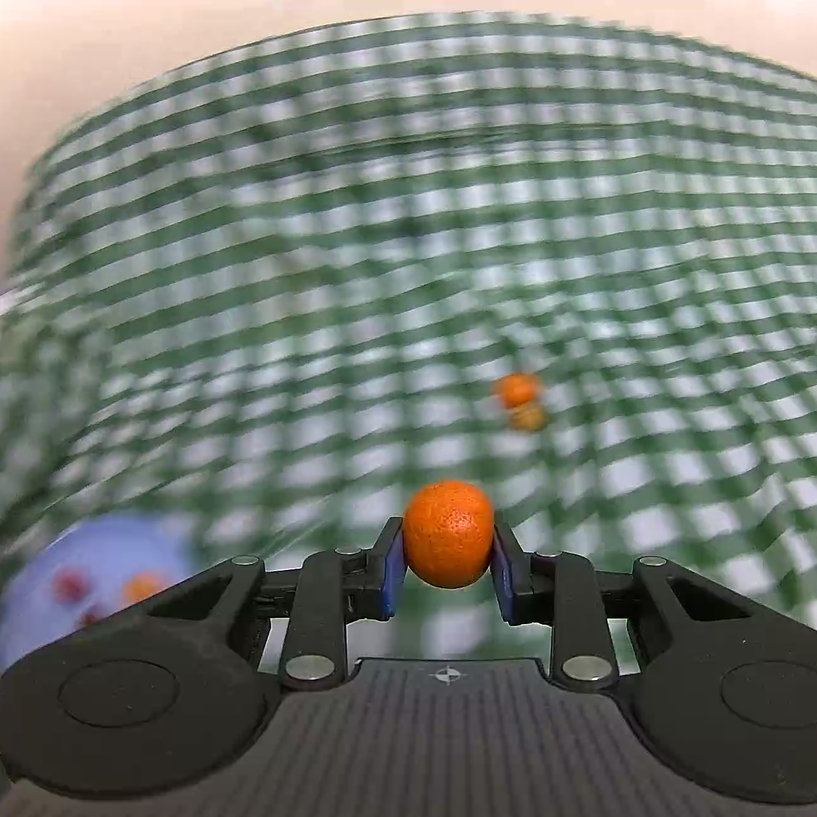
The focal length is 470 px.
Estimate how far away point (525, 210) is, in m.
0.591
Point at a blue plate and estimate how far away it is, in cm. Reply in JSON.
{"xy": [113, 548], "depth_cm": 31.0}
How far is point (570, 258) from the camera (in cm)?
60.3
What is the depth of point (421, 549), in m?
0.127
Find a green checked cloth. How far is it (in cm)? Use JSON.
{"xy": [284, 271], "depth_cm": 56.5}
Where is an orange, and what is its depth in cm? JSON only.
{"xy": [448, 528], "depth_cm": 12.6}
